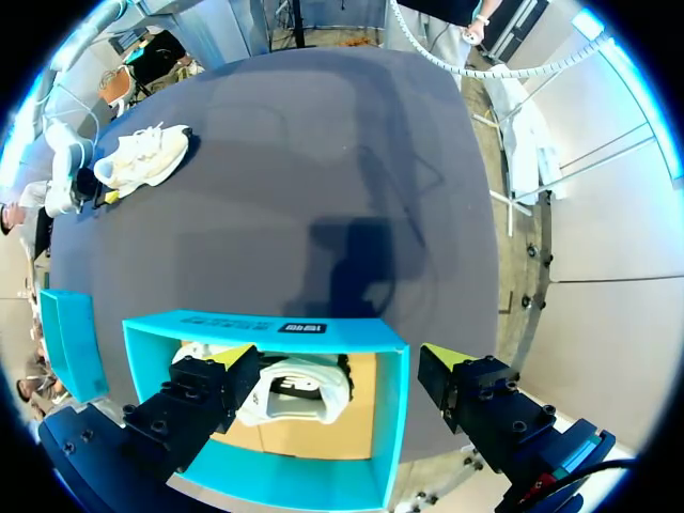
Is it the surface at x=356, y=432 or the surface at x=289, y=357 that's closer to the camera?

The surface at x=289, y=357

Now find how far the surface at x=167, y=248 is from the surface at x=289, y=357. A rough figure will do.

32 cm

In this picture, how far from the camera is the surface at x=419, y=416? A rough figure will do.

33 cm

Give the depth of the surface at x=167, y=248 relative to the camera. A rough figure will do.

35 cm

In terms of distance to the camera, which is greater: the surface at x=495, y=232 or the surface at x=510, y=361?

The surface at x=510, y=361

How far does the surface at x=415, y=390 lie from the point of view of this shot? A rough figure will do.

33 cm

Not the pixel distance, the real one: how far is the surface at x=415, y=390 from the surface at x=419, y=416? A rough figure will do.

6 cm

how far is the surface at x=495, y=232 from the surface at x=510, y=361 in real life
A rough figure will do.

132 cm

